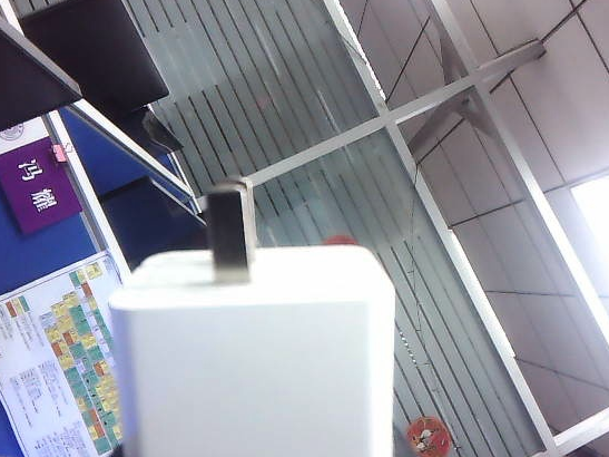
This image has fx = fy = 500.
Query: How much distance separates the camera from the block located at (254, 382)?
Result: approximately 8.4 centimeters
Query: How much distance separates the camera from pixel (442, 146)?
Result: approximately 290.1 centimeters
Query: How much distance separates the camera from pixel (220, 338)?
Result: approximately 8.2 centimeters
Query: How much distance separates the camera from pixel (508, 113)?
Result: approximately 221.8 centimeters
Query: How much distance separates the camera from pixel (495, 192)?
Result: approximately 252.0 centimeters
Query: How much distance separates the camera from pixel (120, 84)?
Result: approximately 120.1 centimeters
